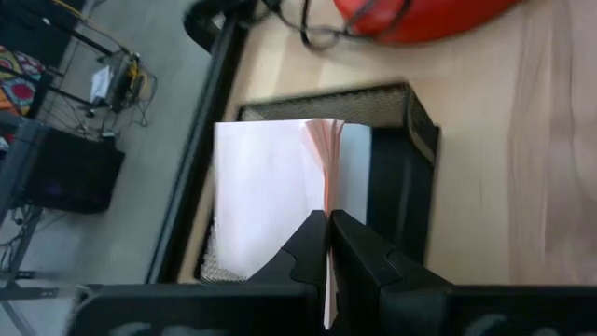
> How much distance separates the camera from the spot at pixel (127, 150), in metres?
2.199 m.
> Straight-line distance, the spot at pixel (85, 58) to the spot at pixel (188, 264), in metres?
3.955 m.
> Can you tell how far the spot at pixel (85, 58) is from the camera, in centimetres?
322.7 cm.
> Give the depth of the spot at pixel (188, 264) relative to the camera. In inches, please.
9.3 in.
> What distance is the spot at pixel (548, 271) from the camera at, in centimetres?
11.8 cm.
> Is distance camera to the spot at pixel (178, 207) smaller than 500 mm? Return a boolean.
True
